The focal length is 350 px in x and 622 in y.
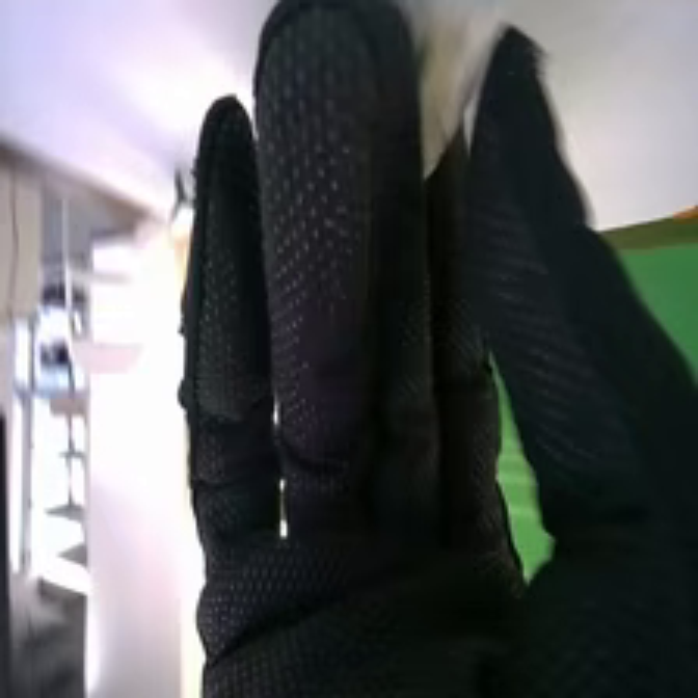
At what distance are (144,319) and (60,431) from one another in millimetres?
1992

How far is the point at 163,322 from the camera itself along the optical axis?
9.314 feet

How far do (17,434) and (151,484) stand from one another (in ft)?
8.271

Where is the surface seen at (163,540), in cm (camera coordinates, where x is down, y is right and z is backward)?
(86.7, -150.1, -277.8)

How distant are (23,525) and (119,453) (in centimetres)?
214.2

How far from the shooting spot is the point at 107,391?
117.40 inches

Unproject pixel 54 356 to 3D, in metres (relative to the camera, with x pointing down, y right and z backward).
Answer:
(0.065, -3.406, -3.985)

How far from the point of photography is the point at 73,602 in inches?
149.45

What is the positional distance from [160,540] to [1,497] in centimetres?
242.8

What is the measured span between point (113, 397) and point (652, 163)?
3548 mm

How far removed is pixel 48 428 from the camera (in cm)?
396.6

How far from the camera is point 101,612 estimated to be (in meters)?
2.930

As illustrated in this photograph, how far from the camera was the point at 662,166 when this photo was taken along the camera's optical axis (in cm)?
16.6

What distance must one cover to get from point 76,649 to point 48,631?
398 mm

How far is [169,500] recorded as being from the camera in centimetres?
277.4

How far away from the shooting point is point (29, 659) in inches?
135.33

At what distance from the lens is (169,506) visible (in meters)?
2.772

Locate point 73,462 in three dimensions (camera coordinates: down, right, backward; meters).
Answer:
(0.721, -3.087, -3.853)
